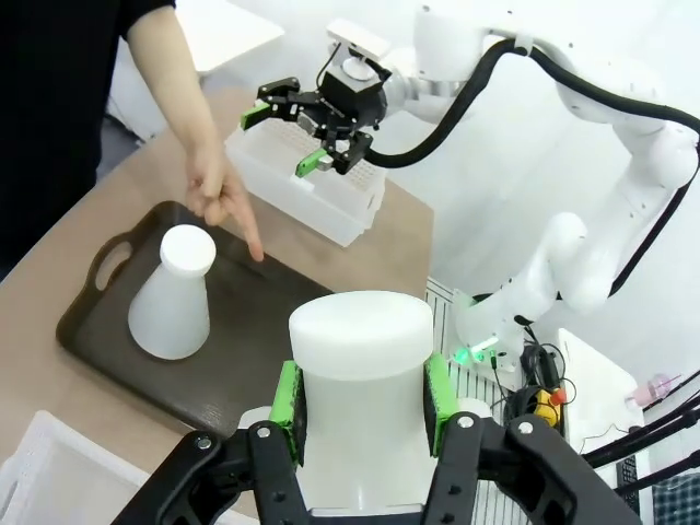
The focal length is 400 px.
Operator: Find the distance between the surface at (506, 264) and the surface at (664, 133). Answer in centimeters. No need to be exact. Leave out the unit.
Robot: 136
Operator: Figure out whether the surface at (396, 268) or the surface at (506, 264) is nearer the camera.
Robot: surface at (396, 268)
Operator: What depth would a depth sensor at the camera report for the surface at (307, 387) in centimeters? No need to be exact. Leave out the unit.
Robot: 13
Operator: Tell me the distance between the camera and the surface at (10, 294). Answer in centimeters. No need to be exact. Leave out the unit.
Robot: 37
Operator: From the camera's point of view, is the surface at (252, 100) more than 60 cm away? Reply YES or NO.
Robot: YES
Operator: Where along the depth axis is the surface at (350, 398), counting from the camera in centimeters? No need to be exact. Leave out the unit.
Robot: 12
